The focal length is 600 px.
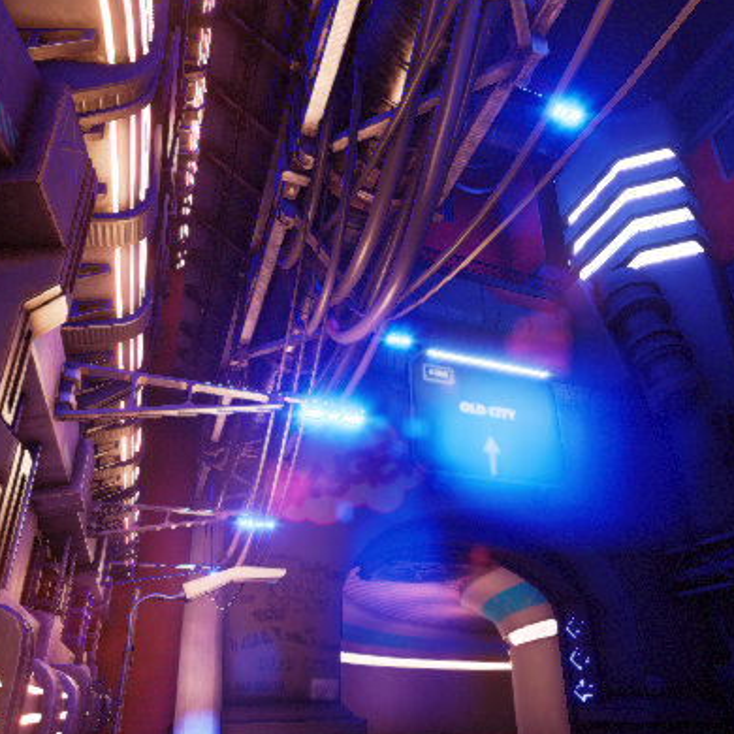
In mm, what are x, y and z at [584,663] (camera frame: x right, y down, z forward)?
(10363, 14127, 26878)

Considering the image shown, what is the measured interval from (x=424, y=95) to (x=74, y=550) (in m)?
9.16

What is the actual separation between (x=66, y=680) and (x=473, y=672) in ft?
218

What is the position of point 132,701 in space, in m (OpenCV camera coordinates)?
(-7.77, 11.18, 19.44)

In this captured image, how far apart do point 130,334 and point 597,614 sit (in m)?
26.4

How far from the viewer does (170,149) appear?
1759cm

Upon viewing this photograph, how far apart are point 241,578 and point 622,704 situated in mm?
23433

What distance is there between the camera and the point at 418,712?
5562cm

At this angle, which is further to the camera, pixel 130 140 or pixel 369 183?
pixel 369 183

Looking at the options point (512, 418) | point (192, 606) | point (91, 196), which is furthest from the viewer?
point (512, 418)

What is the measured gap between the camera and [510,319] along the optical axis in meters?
33.0

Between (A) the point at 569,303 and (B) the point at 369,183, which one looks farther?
(A) the point at 569,303

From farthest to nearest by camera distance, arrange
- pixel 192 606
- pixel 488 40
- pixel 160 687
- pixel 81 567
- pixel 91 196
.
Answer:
pixel 160 687, pixel 192 606, pixel 81 567, pixel 488 40, pixel 91 196

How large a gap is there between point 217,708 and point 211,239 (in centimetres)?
1234

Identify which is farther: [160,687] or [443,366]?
[443,366]

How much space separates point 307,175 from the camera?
817 cm

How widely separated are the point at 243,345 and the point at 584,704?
25.1 metres

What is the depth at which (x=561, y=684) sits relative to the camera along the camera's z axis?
2913cm

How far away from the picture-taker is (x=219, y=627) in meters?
17.9

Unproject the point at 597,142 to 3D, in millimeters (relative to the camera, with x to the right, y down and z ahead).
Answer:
(15903, -15170, 42231)

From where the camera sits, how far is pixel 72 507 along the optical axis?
321 inches

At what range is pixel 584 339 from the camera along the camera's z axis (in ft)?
108

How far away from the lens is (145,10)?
4647 mm
